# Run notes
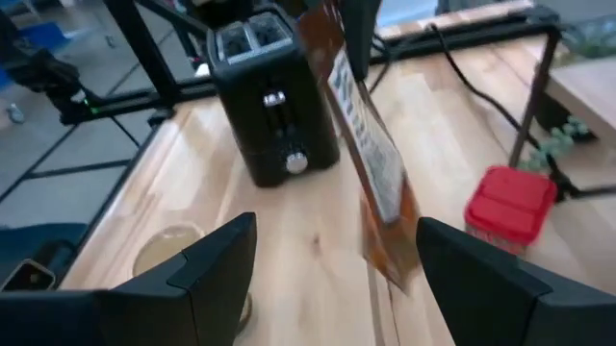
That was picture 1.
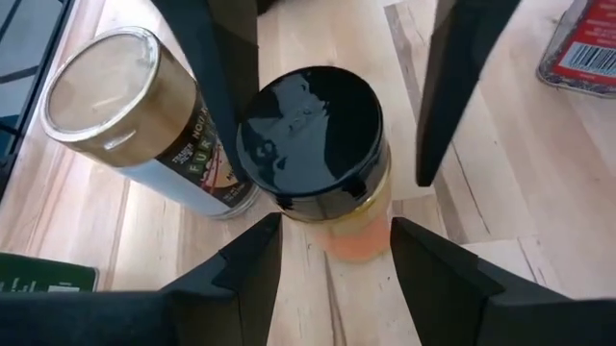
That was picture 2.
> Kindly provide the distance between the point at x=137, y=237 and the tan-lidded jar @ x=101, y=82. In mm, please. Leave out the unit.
131
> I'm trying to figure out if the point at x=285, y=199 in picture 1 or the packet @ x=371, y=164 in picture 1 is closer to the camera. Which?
packet @ x=371, y=164 in picture 1
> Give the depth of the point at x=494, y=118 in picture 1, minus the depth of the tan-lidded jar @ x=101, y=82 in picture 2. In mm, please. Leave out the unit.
281
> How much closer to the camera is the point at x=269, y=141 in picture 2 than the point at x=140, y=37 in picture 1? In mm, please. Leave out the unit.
476
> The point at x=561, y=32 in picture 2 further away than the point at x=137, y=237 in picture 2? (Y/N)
N
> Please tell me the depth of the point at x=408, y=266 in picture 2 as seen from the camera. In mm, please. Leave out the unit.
91
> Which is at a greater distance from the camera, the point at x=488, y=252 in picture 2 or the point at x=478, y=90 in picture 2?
point at x=478, y=90 in picture 2
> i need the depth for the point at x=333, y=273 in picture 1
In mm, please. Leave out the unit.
303
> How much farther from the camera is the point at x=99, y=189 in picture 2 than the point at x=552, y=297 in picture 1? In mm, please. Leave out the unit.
196
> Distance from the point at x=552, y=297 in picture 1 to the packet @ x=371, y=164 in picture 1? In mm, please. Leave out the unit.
71
